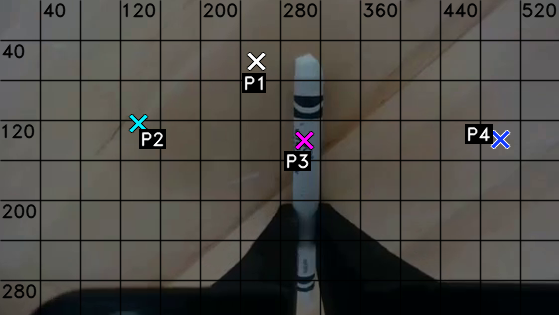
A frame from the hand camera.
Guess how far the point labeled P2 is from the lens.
~97 mm

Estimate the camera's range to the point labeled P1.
~89 mm

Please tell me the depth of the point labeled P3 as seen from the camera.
~93 mm

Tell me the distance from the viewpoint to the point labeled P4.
~92 mm

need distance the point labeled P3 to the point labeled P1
~26 mm

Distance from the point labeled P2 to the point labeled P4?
~106 mm

